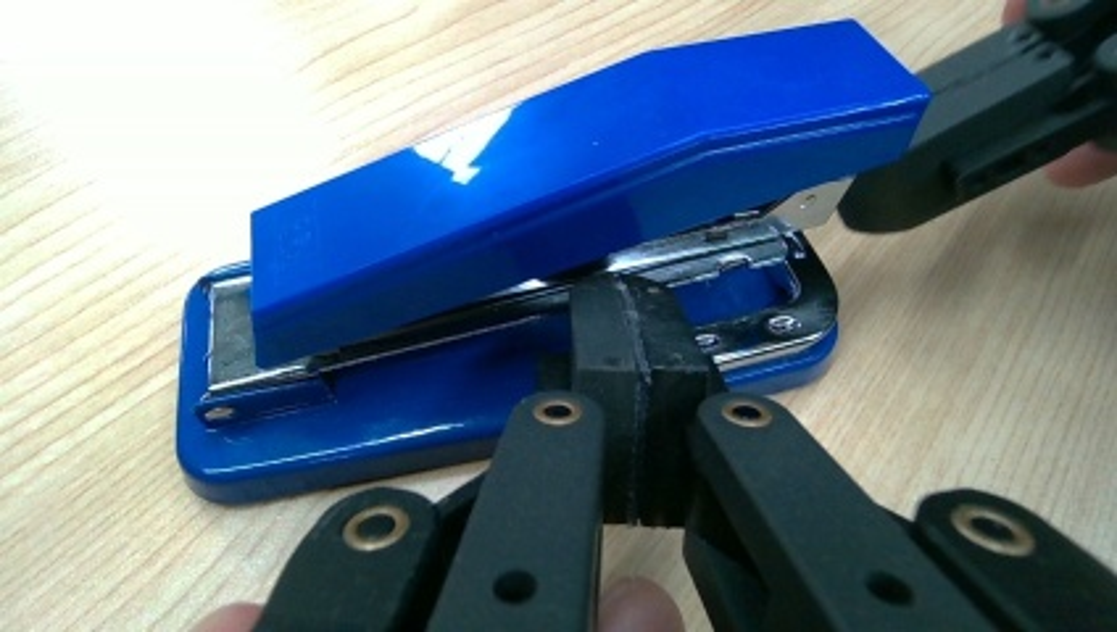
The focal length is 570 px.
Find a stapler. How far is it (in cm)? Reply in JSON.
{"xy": [567, 169], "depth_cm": 8.3}
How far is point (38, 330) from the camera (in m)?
0.120
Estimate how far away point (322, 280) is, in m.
0.084
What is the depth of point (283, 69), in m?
0.176
